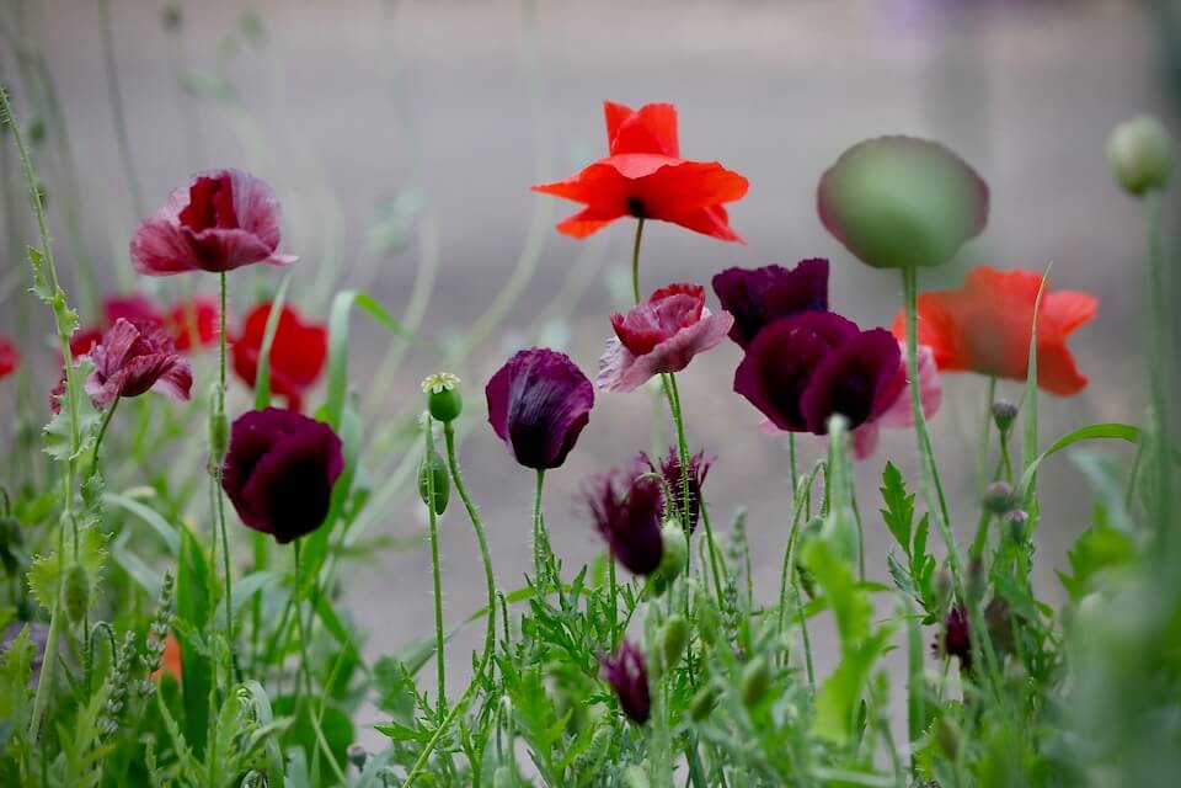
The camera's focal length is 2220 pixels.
Which is the more distant of the magenta poppy flower located at (210, 227) and the thin flower stem located at (924, 434)?
Answer:
The magenta poppy flower.
Which is the more distant of the red poppy flower located at (648, 177) and the green poppy seed pod located at (1141, 154)?
Answer:
The red poppy flower.
Which is the more distant of the curved stem located at (436, 570) and the spot at (1122, 638)?
Answer:
The curved stem located at (436, 570).
How far is the spot at (912, 186) from me, looking through this camera?
Answer:
96.3cm.
